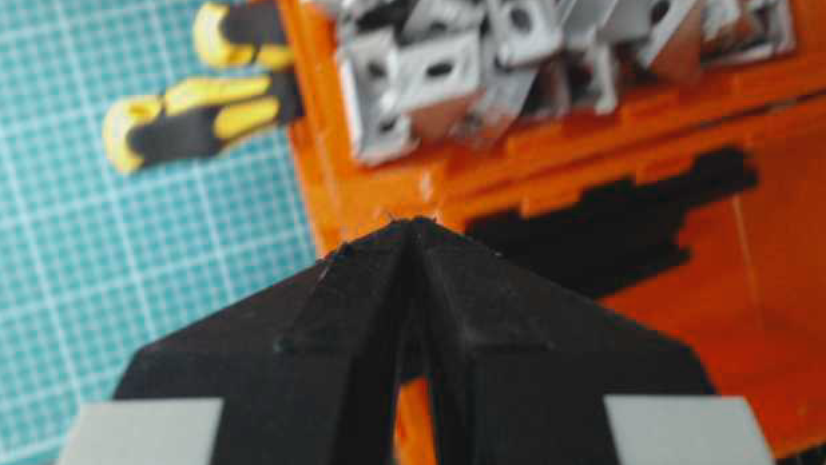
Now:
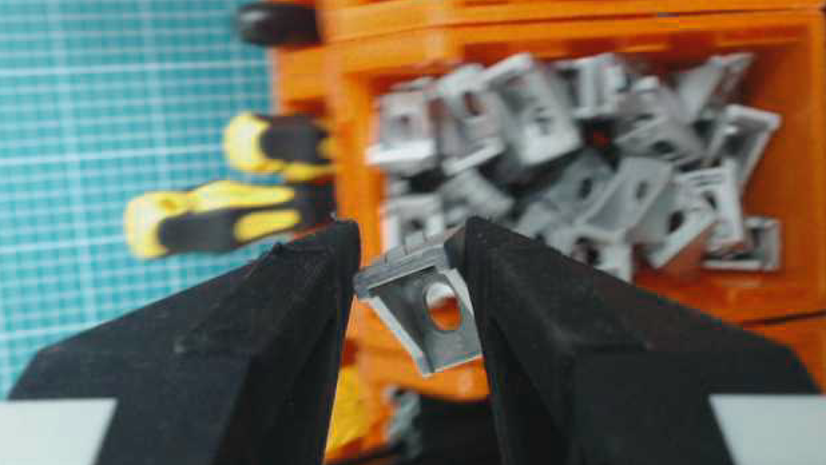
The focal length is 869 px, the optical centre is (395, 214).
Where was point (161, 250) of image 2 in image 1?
[138, 159]
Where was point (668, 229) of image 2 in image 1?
[652, 20]
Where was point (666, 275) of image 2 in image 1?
[666, 77]
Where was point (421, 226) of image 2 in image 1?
[381, 71]
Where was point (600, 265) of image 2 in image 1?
[589, 77]
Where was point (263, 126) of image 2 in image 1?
[223, 11]
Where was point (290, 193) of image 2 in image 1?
[265, 81]
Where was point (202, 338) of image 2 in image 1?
on the gripper
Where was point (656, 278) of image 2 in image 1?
[656, 82]
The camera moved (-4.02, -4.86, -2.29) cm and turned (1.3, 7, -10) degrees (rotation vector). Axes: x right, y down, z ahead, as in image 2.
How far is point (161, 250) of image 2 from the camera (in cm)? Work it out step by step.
In image 1: (138, 159)
Lens distortion: small
Corrected for the turn = (138, 159) rotated by (-1.3, -7, 10) degrees = (31, 122)
Disparity in x = 31 - 161 = -130 px
Pixels from centre = 31 - 395 = -364 px
Depth = (focal length * move right - pixels from centre * move ahead) / disparity = (869 * (-4.02) - (-364) * (-2.29)) / (-130) = (-3493.38 - 833.56) / (-130) = -4326.94 / (-130) = 33.3 cm
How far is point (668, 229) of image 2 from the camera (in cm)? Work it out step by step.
In image 1: (652, 20)
Lens distortion: small
Corrected for the turn = (652, 20) rotated by (-1.3, -7, 10) degrees = (566, 83)
Disparity in y = 83 - 229 = -146 px
Pixels from centre = 83 - 214 = -131 px
Depth = (focal length * move down - pixels from centre * move ahead) / disparity = (869 * (-4.86) - (-131) * (-2.29)) / (-146) = (-4223.34 - 299.99) / (-146) = -4523.33 / (-146) = 31.0 cm
